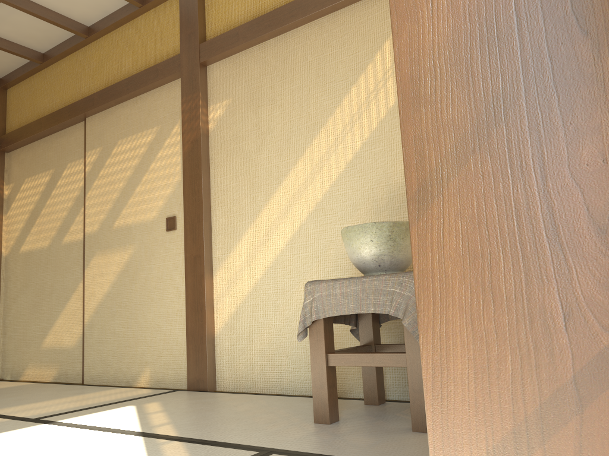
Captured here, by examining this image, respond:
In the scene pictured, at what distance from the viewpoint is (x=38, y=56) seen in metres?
4.90

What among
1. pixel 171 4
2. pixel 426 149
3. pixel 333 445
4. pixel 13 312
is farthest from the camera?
pixel 13 312

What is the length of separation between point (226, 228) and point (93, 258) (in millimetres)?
1481

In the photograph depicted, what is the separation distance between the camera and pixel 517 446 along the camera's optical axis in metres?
0.40

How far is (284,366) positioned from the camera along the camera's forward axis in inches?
122

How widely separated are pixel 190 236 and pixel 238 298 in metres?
0.57

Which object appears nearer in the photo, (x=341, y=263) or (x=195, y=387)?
(x=341, y=263)

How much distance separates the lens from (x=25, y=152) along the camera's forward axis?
5.15 m

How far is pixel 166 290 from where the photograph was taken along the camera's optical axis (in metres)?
3.76

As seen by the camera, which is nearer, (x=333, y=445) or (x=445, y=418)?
(x=445, y=418)

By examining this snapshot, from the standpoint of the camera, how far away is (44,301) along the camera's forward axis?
185 inches

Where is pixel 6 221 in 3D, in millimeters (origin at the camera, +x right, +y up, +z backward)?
(-2951, 68, -5228)

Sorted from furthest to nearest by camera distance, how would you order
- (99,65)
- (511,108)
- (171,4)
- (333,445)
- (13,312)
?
(13,312) > (99,65) > (171,4) > (333,445) > (511,108)

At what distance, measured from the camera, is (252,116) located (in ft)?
11.3

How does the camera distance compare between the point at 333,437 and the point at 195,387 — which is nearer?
the point at 333,437

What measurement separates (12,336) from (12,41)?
2706 mm

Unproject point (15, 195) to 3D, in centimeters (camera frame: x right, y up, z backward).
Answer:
(-284, 32, -518)

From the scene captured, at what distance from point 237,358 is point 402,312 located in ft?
5.29

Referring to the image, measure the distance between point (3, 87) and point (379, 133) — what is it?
14.3 ft

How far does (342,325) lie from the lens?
9.56 ft

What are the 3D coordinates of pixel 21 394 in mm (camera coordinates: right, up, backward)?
(-1989, -1171, -3702)

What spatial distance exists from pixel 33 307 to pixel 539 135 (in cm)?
519

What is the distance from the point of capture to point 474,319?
43cm
